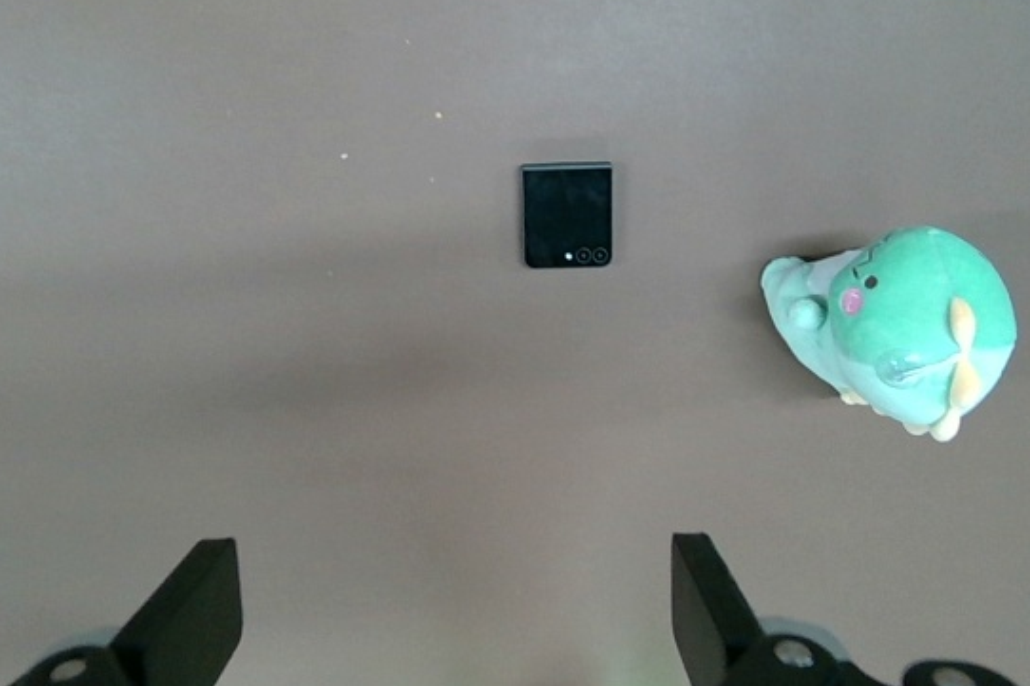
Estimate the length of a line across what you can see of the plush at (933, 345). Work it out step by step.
True size ~ 12.9 cm
Edges: (835, 256), (986, 394)
Apparent size = sqrt((986 - 835)**2 + (394 - 256)**2) = 205 px
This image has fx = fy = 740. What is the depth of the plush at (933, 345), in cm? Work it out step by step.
Distance = focal length * true size / apparent size = 740 * 12.9 / 205 = 46.6 cm
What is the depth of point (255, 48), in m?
0.576
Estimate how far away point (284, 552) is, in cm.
67.0
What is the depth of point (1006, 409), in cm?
62.0
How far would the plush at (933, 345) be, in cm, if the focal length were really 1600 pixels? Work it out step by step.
Distance = focal length * true size / apparent size = 1600 * 12.9 / 205 = 100.7 cm
